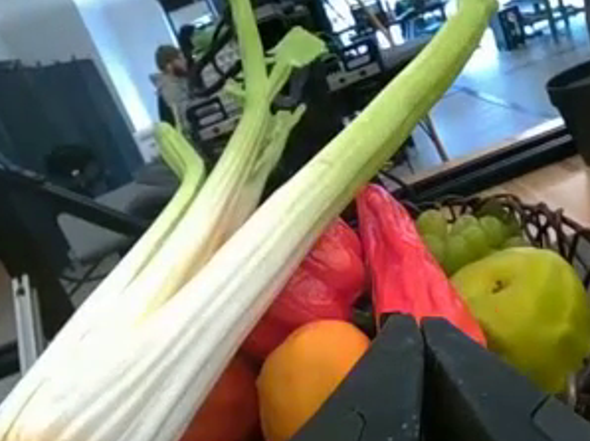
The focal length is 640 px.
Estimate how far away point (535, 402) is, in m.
0.073
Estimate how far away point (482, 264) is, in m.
0.298
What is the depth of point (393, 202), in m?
0.314
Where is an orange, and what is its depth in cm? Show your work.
Position in the image: (309, 376)
Opposite edges: (261, 418), (348, 323)
Size in the image = sqrt((348 - 261)^2 + (418 - 323)^2) = 129 px
True size: about 4.9 cm
Distance from the camera = focal length * true size / size in the image = 640 * 4.9 / 129 = 24.3 cm
